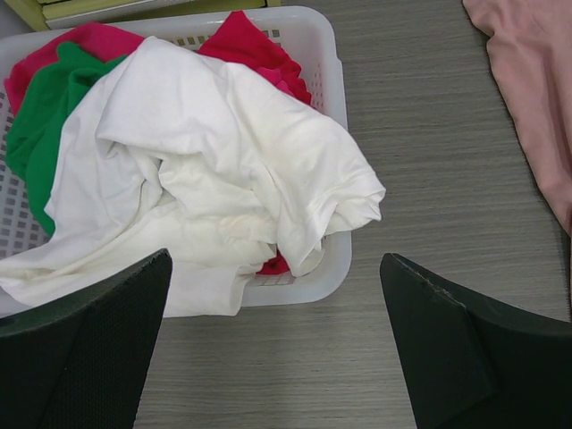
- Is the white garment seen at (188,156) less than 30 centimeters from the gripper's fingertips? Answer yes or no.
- yes
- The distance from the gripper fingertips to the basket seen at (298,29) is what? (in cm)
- The gap is 25.9 centimeters.
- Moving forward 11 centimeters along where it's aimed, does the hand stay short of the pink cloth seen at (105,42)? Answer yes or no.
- yes
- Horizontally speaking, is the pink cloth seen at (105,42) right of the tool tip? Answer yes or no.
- no
